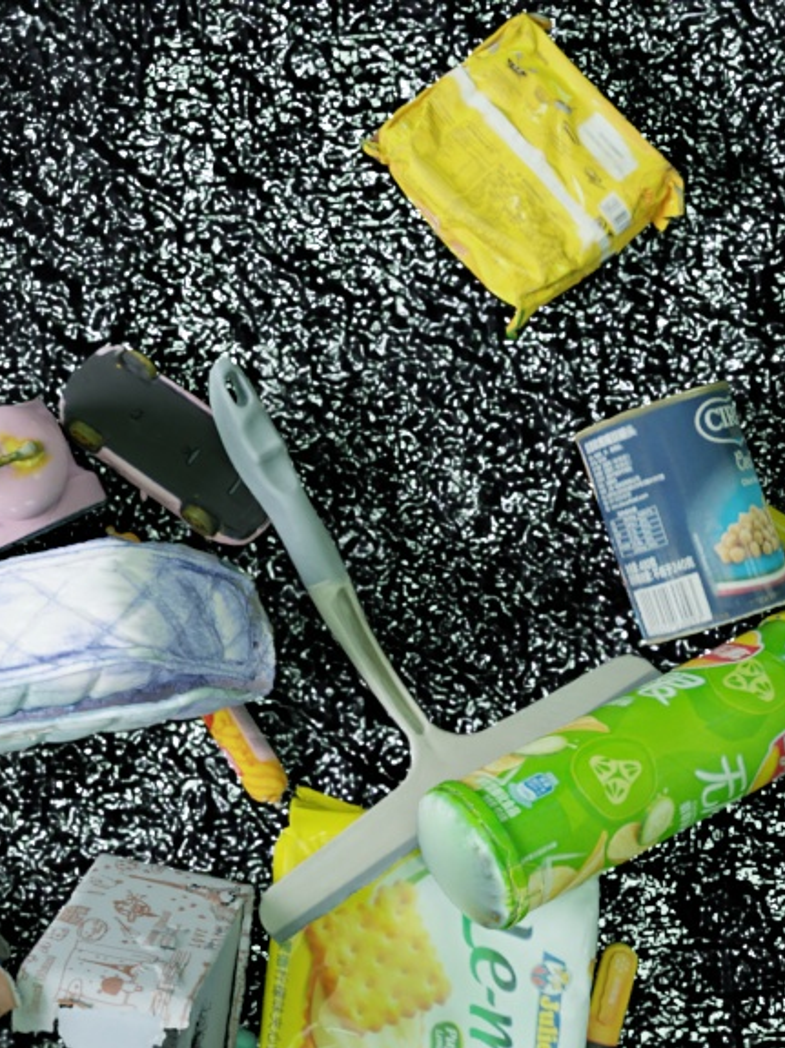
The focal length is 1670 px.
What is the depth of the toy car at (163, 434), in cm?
83.0
